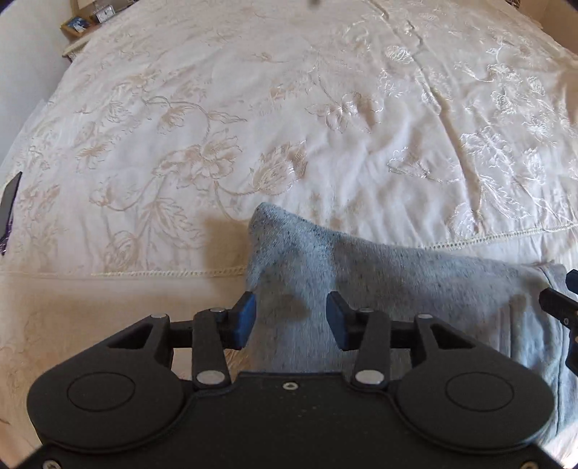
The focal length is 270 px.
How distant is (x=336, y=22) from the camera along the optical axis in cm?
36.6

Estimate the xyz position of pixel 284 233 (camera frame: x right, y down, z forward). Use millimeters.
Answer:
(-5, -3, 177)

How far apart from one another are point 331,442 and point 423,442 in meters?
0.019

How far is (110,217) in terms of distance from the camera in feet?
0.764

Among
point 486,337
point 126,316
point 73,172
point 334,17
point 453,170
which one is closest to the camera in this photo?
point 486,337

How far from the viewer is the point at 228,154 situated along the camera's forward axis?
25.1 centimetres

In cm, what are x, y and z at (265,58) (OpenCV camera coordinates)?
(-3.8, -25.5, 31.5)

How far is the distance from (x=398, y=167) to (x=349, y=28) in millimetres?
322

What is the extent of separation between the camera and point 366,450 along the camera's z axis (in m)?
0.038

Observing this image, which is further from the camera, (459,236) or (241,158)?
(241,158)

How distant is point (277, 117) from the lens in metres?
0.266

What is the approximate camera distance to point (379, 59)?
305 millimetres

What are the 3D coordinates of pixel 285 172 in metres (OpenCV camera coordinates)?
(-0.007, -0.060, 0.239)

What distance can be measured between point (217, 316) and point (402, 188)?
198mm

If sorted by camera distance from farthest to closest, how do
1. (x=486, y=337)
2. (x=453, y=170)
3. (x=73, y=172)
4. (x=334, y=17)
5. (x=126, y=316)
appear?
(x=334, y=17), (x=73, y=172), (x=453, y=170), (x=126, y=316), (x=486, y=337)

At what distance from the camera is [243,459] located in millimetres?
37

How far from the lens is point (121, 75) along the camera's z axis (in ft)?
1.179

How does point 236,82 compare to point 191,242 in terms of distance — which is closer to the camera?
point 191,242

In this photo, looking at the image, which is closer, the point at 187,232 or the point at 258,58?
the point at 187,232

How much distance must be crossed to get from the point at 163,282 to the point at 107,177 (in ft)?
0.536

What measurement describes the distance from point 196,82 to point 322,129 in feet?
0.661

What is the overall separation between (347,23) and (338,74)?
20.1 centimetres

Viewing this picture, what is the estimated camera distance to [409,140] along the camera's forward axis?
9.72 inches
